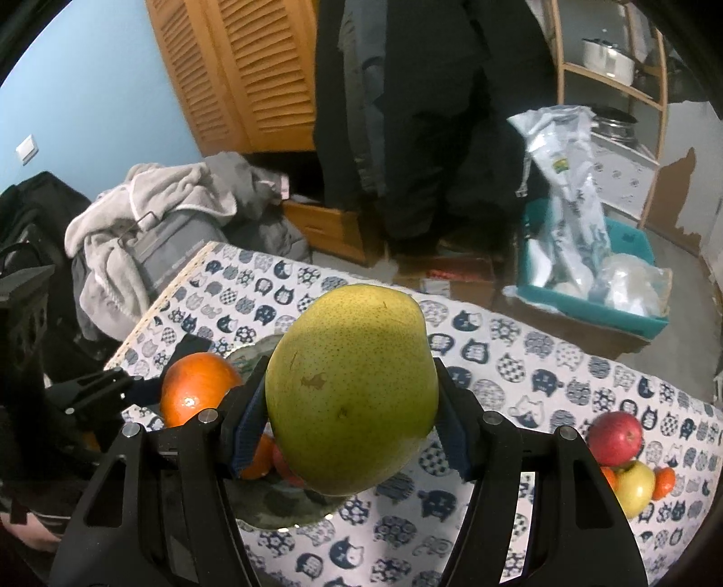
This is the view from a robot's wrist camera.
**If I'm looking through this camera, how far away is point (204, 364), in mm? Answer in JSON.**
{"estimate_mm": 140}

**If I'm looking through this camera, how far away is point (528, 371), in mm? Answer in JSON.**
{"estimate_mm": 277}

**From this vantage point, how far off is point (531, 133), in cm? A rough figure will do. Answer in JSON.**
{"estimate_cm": 30}

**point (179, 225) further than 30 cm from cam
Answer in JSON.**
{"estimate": true}

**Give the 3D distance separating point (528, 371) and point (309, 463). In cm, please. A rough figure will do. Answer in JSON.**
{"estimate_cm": 31}

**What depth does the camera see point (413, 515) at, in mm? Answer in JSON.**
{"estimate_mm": 199}

